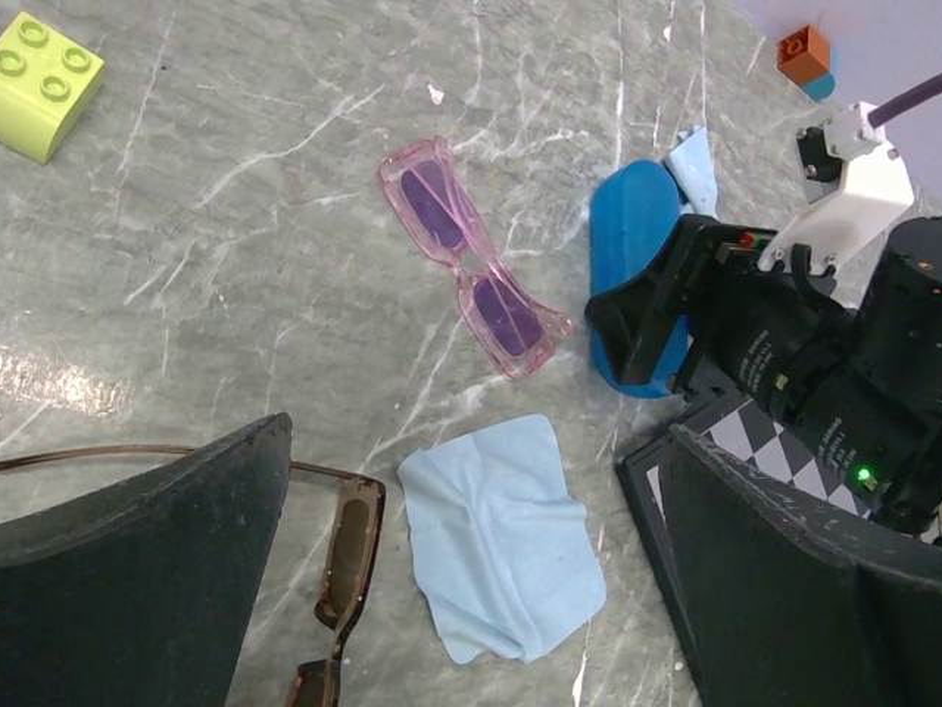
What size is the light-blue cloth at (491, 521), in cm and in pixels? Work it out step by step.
Real size ≈ 13.2 cm
Endpoints: (464, 437), (537, 658)
Apparent size = √((537 − 464)² + (658 − 437)²) = 233 px
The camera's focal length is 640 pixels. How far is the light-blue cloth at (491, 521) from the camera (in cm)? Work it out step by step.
Depth = focal length × real size ÷ apparent size = 640 × 13.2 ÷ 233 = 36.3 cm
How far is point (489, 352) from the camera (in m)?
0.375
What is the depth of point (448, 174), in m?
0.379
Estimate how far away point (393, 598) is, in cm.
32.1
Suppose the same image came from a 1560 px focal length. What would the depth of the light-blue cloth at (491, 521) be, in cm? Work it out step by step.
Depth = focal length × real size ÷ apparent size = 1560 × 13.2 ÷ 233 = 88.4 cm
